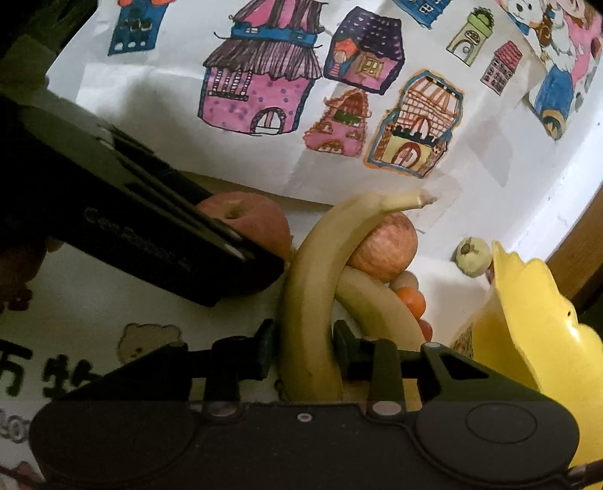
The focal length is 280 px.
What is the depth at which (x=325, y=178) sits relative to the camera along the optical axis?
0.23 metres

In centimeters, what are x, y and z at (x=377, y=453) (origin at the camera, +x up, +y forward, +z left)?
(-3.6, 4.2, -1.4)

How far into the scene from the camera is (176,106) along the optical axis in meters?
0.16

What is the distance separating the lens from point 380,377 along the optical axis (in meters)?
0.07

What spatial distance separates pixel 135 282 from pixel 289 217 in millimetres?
145

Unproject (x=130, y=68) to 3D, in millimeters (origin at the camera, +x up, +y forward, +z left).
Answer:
(132, 133, 120)

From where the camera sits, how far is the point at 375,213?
0.582ft

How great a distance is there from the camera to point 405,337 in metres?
0.16

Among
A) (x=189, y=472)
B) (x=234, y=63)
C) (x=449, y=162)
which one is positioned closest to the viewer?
(x=189, y=472)

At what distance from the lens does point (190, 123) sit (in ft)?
0.56

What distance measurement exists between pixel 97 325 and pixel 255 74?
186 millimetres

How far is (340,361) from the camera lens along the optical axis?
0.358 feet

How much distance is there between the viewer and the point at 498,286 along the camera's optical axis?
12.4cm

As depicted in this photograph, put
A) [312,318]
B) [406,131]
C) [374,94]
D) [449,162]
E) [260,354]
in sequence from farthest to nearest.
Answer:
[449,162], [406,131], [374,94], [312,318], [260,354]

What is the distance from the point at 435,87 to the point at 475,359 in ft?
0.68

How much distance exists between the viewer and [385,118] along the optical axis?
0.646 ft

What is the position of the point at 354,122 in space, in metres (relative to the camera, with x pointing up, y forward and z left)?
(0.104, 0.194, -0.038)

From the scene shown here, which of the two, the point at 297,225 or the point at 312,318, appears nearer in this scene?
the point at 312,318

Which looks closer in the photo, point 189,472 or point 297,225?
point 189,472

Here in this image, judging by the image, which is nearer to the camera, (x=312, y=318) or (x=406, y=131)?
(x=312, y=318)

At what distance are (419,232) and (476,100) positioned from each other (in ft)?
0.53

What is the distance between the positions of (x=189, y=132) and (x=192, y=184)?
0.04 meters

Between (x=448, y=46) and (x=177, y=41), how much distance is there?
20.6cm
